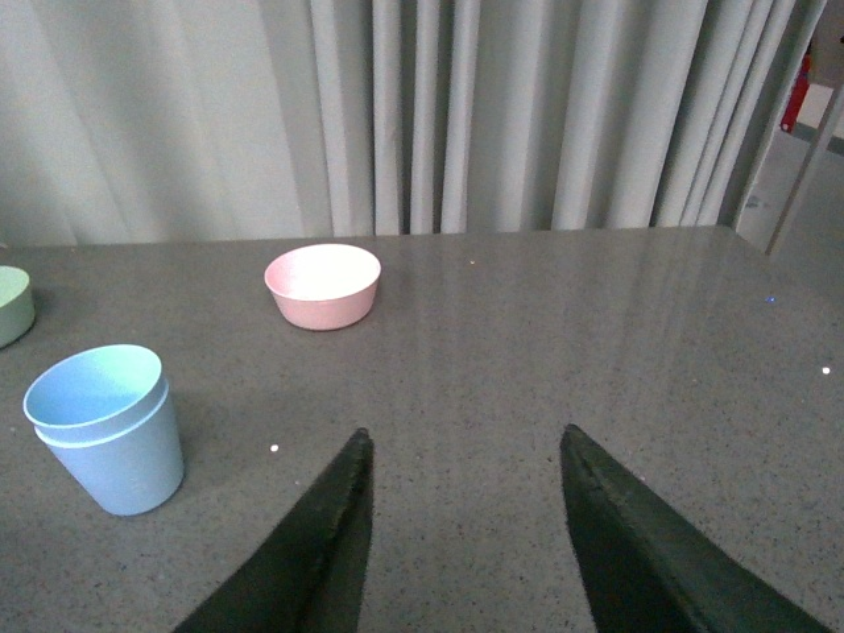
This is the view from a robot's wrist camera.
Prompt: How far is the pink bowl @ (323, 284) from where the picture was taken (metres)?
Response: Depth: 0.595 metres.

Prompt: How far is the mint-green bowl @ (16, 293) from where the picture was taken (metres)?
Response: Depth: 0.525 metres.

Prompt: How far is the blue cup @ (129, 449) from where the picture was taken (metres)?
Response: Depth: 0.316 metres.

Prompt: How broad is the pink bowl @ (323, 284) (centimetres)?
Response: Around 11.2 centimetres across.

